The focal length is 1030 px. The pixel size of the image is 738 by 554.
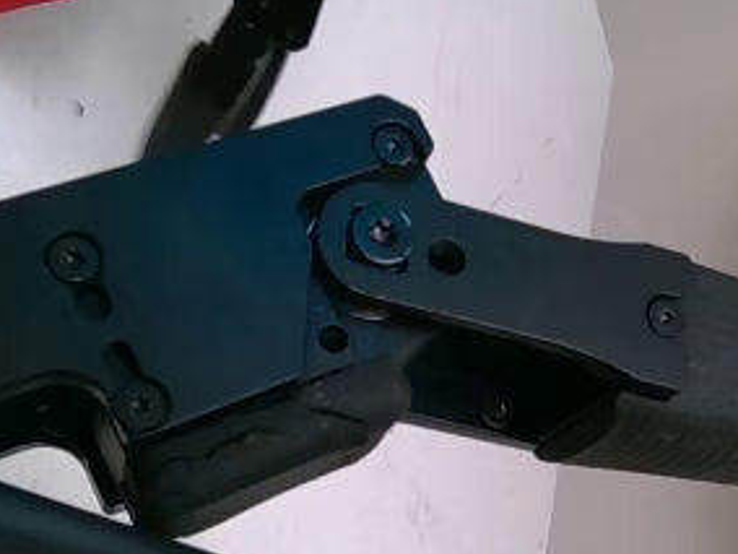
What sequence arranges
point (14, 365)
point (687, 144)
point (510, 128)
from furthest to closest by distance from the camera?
point (687, 144) > point (510, 128) > point (14, 365)

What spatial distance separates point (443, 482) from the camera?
0.537 metres

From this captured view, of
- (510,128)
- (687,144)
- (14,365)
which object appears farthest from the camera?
(687,144)

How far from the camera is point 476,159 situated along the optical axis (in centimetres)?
62.6

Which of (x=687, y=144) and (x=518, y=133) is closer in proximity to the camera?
(x=518, y=133)

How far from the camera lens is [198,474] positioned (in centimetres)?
8.3

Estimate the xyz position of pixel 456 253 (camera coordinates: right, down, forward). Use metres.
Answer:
(0.008, -0.002, 0.091)

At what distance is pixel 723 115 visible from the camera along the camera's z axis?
94.3 centimetres

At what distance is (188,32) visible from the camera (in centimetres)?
36.6

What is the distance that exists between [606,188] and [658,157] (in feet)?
0.187

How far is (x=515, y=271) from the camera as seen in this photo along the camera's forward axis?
9.1 cm

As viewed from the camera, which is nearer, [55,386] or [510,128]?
[55,386]

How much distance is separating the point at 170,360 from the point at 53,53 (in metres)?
0.246

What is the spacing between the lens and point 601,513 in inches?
28.97

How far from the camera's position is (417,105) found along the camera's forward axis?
0.548 metres

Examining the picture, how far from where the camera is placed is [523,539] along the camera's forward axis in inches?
26.03

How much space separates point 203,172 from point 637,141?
0.907 metres

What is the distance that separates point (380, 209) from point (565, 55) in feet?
2.552

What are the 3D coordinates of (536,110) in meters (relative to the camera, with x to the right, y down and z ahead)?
(0.122, -0.119, 0.754)

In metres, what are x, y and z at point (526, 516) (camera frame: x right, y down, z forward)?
(0.105, 0.159, 0.664)

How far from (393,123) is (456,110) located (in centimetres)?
51.5

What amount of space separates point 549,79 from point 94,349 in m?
0.741
